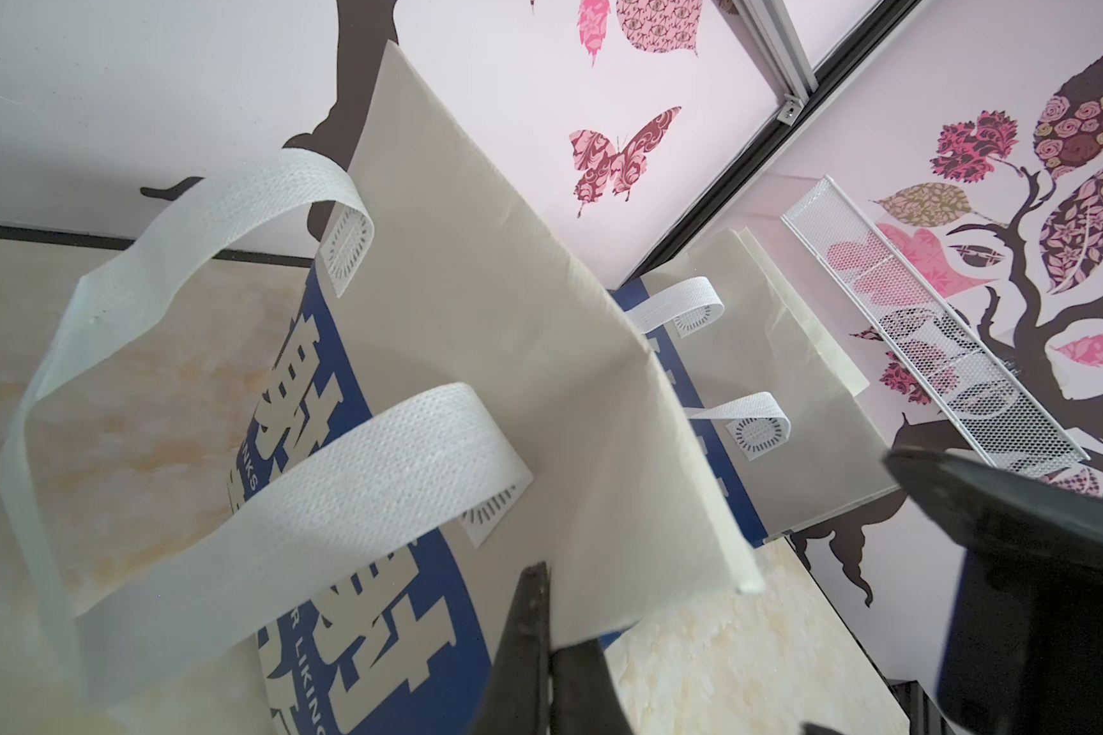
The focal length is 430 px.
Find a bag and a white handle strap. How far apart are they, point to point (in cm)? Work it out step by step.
Bag: at (800, 470), depth ≈ 25.6 cm
White handle strap: at (689, 303), depth ≈ 30.5 cm
Difference across the image ≈ 11.0 cm
Depth difference = 30.5 - 25.6 = 4.9 cm
Straight-line distance = √(difference across the image² + depth difference²) = √(11.0² + 4.9²) = 12.0 cm
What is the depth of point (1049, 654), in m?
0.127
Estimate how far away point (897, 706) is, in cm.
59.1
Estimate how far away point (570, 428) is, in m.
0.101
